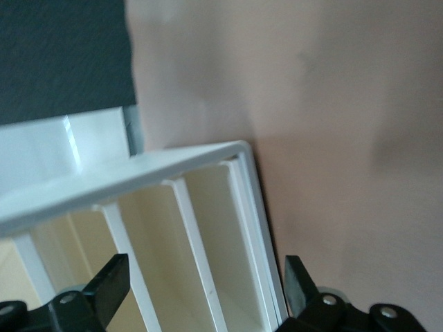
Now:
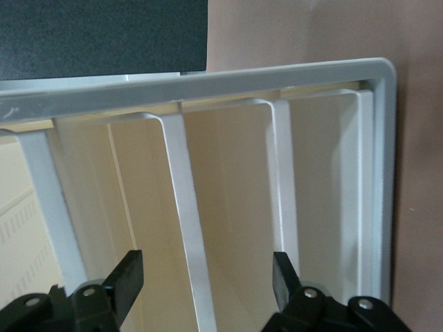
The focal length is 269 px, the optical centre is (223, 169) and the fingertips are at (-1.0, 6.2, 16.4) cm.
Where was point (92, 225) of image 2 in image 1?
[64, 282]
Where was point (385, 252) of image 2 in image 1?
[271, 259]
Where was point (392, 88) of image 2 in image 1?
[249, 156]
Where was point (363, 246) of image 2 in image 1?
[255, 257]
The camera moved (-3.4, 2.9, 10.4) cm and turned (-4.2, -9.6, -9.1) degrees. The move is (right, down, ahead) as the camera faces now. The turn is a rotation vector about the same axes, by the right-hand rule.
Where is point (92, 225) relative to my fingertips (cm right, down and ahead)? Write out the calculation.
In image 1: (64, 282)
Lens distortion: small, but there's too little parallax to triangulate reliably
Depth: about 16.1 cm
Right of the camera = (x - centre x) * depth / focal length = (92 - 223) * 16.1 / 269 = -7.8 cm
Down from the camera = (y - centre y) * depth / focal length = (225 - 169) * 16.1 / 269 = 3.4 cm
From the fingertips = (right, down, depth) - fingertips = (-7.8, 3.4, 16.1) - (-1.0, 6.2, 16.4) = (-6.8, -2.8, -0.3) cm
Between the fingers? no
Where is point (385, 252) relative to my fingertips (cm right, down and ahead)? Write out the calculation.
In image 1: (271, 259)
Lens distortion: small
With the camera's turn undone = (271, 259) rotated by (4.2, 9.6, 9.1) degrees = (304, 251)
Shift in x = 304 - 385 = -81 px
Pixels from centre = 304 - 223 = 81 px
Depth = (focal length * move right - pixels from centre * move ahead) / shift = (269 * (-3.4) - 81 * 10.4) / (-81) = (-914.6 - 842.4) / (-81) = -1757 / (-81) = 21.7 cm
Right of the camera: about 13.2 cm
Down from the camera: about 6.8 cm
From the fingertips = (right, down, depth) - fingertips = (13.2, 6.8, 21.7) - (-1.0, 6.2, 16.4) = (14.2, 0.6, 5.3) cm
Between the fingers? no
